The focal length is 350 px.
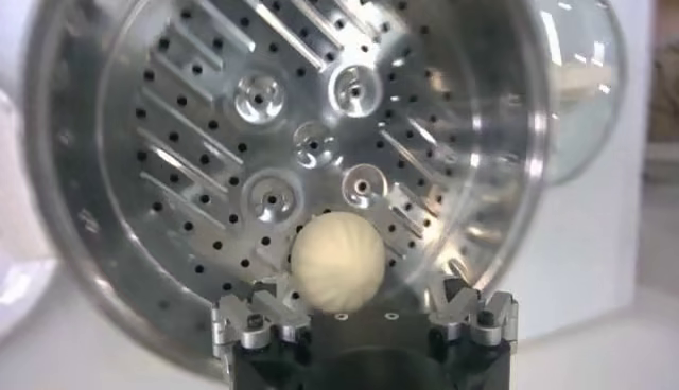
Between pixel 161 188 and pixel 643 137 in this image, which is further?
pixel 643 137

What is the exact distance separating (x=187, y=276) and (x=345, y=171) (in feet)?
0.45

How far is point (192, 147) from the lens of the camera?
0.24m

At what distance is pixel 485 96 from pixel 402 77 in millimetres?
67

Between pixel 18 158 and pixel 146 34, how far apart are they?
0.10 metres

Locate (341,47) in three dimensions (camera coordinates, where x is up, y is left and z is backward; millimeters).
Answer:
(111, 2, -257)

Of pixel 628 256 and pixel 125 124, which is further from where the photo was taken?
pixel 628 256

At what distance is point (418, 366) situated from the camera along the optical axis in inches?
5.18

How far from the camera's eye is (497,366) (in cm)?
14.0

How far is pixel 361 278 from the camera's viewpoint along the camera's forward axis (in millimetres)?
222

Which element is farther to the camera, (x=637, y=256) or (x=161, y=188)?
(x=637, y=256)

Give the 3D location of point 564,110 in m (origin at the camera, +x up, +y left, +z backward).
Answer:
(0.125, -0.313, -0.493)

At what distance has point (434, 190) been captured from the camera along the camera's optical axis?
29.4 cm

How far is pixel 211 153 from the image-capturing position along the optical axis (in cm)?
24.7

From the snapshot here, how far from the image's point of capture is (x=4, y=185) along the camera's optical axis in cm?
17.3

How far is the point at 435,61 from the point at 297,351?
23.3 centimetres

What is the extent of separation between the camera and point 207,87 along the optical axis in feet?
0.78
